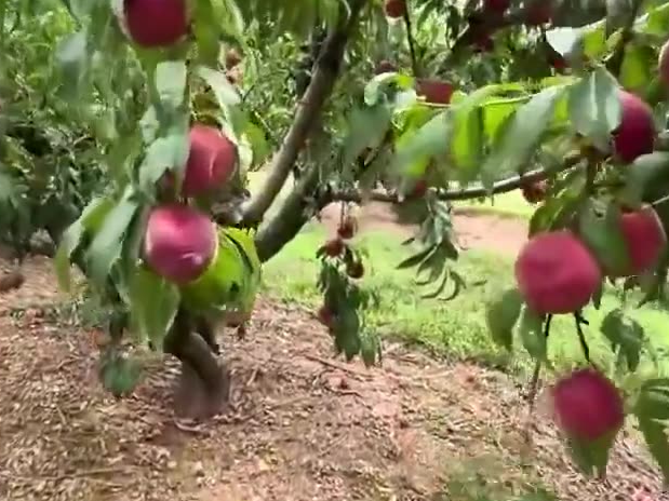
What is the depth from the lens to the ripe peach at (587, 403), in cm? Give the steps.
Opposite edges: (553, 403), (623, 403)
Real size across the line of sight ≈ 3.7 cm
Size in the image = 623 - 553 = 70 px
Focal length ≈ 910 px
Depth = focal length × real size / size in the image = 910 × 3.7 / 70 = 48.1 cm
